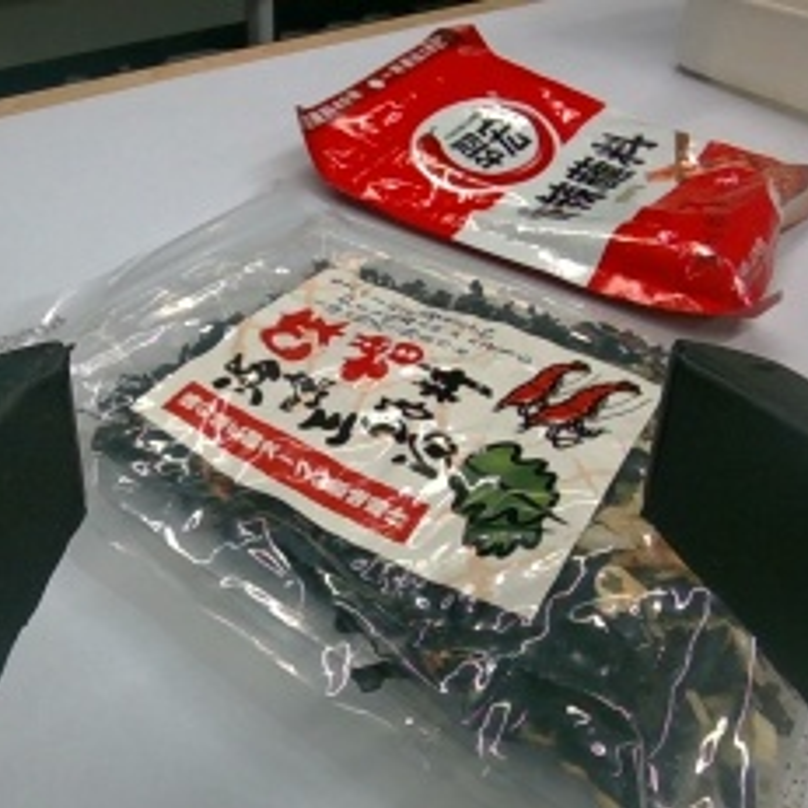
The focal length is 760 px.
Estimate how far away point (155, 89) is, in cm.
43.9
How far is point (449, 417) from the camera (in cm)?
20.6
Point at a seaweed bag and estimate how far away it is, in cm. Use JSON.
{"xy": [365, 428], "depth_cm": 20.6}
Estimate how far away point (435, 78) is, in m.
0.39
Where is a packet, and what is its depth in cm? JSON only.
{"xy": [470, 148], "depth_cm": 36.0}
